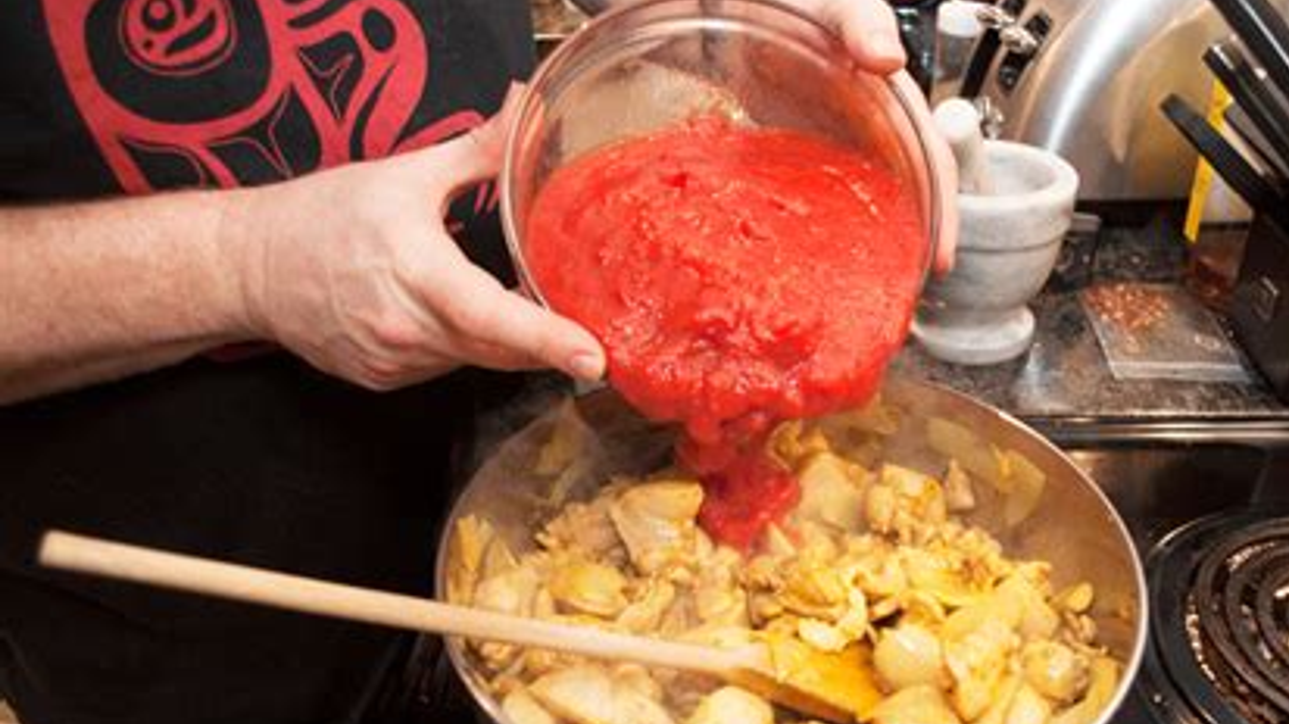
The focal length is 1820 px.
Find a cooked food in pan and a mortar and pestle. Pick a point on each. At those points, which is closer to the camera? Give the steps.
Cooked food in pan: pixel (813, 591), depth: about 72.6 cm
Mortar and pestle: pixel (994, 244), depth: about 91.6 cm
Comparison: 72.6 < 91.6
Closer to the camera: cooked food in pan
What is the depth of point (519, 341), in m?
0.630
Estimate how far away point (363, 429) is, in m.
0.795
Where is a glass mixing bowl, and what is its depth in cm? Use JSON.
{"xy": [706, 82], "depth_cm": 74.9}
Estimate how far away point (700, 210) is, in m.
0.688
